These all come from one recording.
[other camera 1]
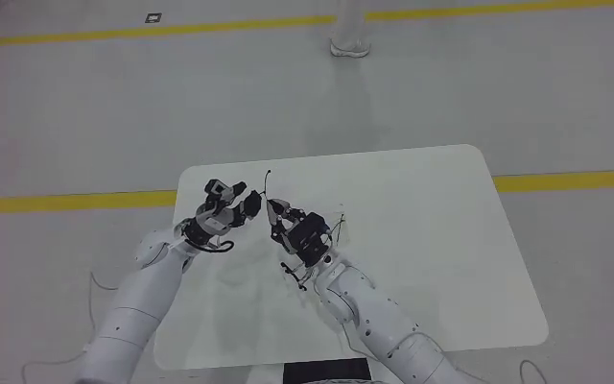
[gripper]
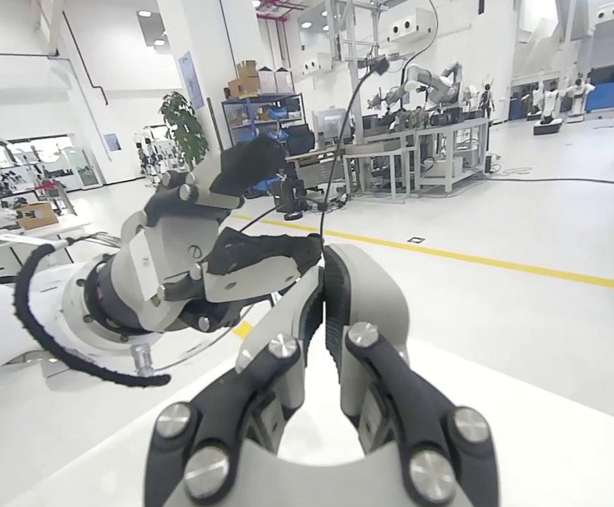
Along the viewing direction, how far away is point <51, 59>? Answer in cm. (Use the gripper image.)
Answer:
565 cm
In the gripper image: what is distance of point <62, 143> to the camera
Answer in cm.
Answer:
600 cm
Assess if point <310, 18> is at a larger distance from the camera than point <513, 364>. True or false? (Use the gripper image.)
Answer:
True
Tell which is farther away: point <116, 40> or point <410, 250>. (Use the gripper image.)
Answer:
Point <116, 40>
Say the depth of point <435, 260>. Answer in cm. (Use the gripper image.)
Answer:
219 cm
